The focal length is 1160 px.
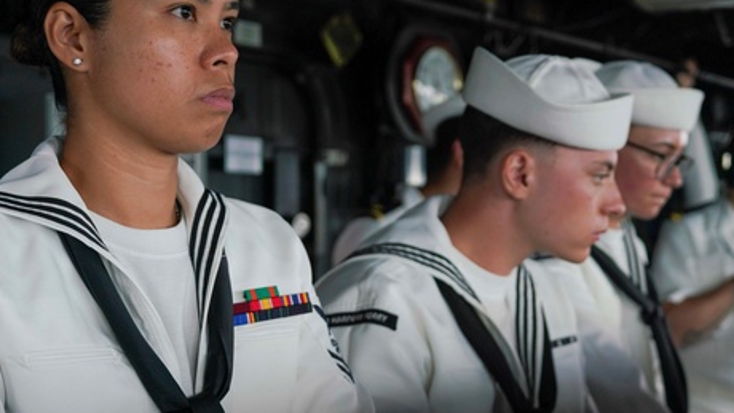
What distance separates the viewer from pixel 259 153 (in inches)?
184

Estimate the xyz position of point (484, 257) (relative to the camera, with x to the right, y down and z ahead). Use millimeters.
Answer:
(236, 103, 2325)

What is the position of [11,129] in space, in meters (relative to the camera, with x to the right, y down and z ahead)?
(-1.03, -0.22, 3.44)

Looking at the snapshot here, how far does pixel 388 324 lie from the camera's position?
2032 mm

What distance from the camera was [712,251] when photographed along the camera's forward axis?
4009 millimetres

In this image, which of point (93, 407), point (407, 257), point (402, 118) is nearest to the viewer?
point (93, 407)

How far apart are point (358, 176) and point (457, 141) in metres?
1.65

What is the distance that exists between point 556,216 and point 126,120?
1.02m

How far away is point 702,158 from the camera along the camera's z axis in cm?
628

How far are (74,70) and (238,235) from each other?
0.31 metres

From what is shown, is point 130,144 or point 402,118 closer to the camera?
point 130,144

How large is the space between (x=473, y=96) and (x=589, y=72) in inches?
10.0

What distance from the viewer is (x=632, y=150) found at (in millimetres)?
3316

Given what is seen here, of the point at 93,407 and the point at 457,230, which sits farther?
the point at 457,230

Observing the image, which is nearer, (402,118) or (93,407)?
(93,407)

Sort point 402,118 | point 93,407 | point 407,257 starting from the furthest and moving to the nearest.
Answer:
1. point 402,118
2. point 407,257
3. point 93,407

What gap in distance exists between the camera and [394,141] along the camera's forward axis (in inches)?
205

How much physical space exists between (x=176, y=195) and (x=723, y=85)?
689 cm

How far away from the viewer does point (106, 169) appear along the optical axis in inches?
60.5

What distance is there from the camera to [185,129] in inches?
60.1

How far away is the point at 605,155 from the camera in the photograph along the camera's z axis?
7.61 ft

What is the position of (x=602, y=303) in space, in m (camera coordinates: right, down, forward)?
(0.60, 0.25, 2.92)

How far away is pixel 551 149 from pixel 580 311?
1.99 feet
